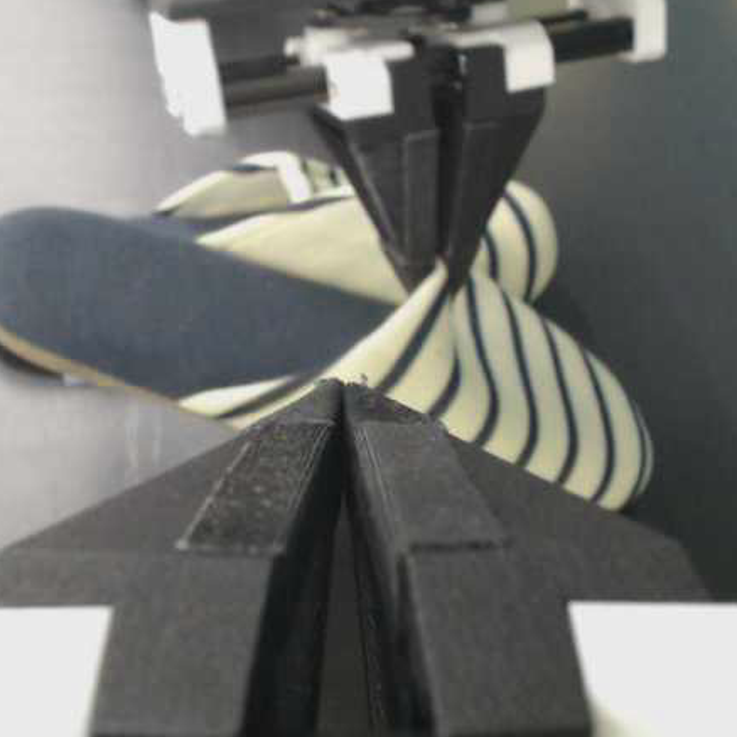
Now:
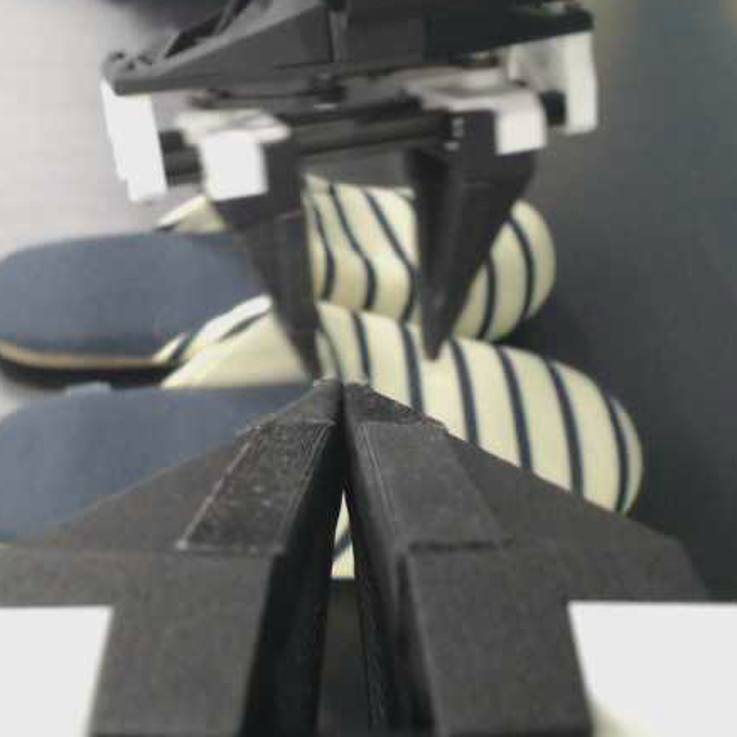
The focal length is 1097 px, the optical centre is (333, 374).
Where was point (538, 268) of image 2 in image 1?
[541, 254]
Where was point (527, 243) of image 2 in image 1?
[527, 225]
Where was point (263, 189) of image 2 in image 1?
moved
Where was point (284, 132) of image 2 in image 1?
moved
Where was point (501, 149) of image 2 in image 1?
moved
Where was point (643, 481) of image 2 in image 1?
[647, 467]
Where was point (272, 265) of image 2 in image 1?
moved
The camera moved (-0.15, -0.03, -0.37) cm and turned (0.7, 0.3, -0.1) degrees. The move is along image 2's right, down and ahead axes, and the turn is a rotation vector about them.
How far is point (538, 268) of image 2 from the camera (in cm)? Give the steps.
Match in image 1: (541, 254)
Lens distortion: small
With the camera's turn undone = (541, 254) rotated by (-0.7, -0.3, 0.1) degrees = (535, 268)
Parallax in x = 535 − 538 = -3 px, too small to triangulate
Estimated depth ≈ 46.8 cm
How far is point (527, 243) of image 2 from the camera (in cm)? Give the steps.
Match in image 1: (527, 225)
Lens distortion: small
With the camera's turn undone = (527, 225) rotated by (-0.7, -0.3, 0.1) degrees = (521, 239)
Parallax in x = 521 − 527 = -6 px, too small to triangulate
Estimated depth ≈ 46.6 cm
